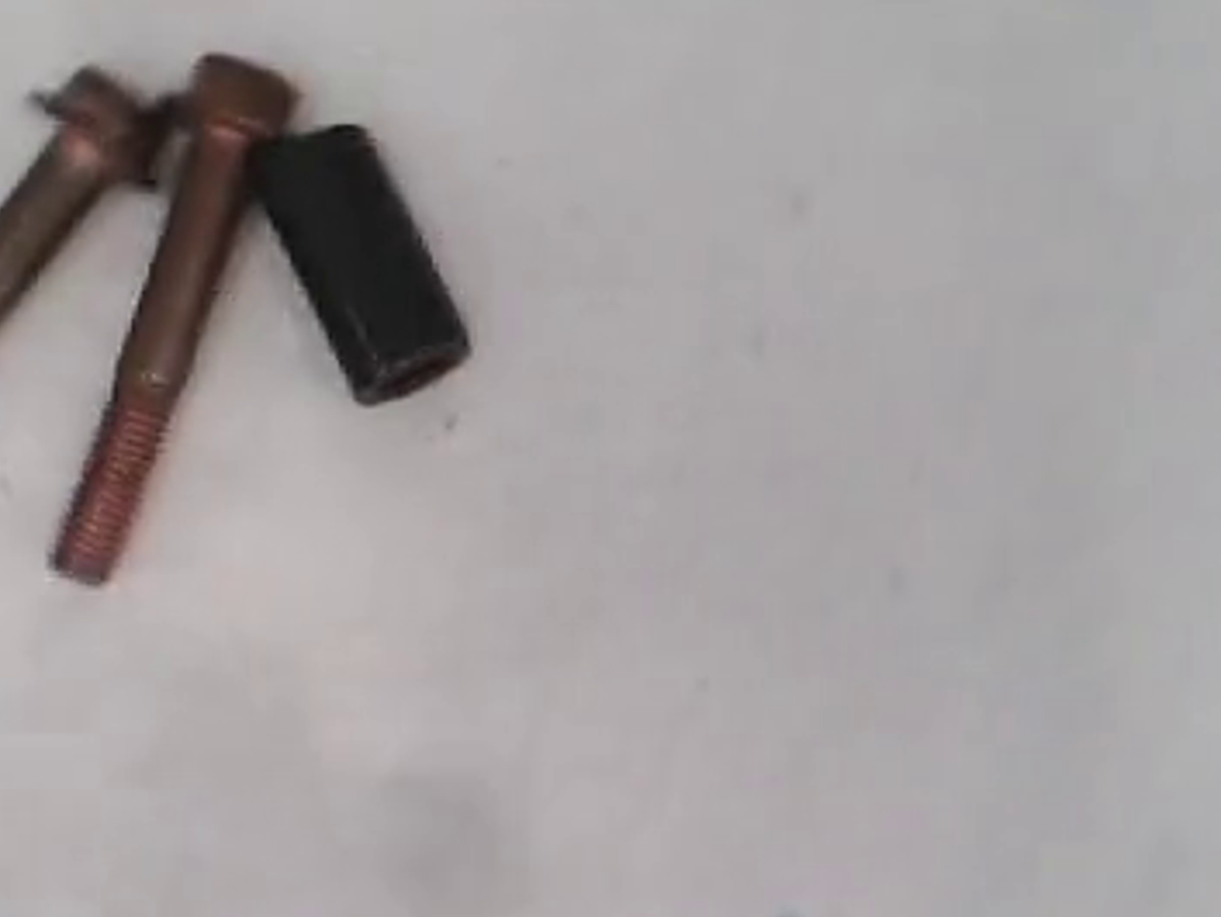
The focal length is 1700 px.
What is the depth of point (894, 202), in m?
0.221
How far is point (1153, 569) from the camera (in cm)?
22.0
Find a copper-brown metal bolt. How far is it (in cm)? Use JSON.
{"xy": [98, 150], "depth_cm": 21.7}
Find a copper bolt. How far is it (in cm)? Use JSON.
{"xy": [236, 105], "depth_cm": 21.6}
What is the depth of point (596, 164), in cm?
22.4
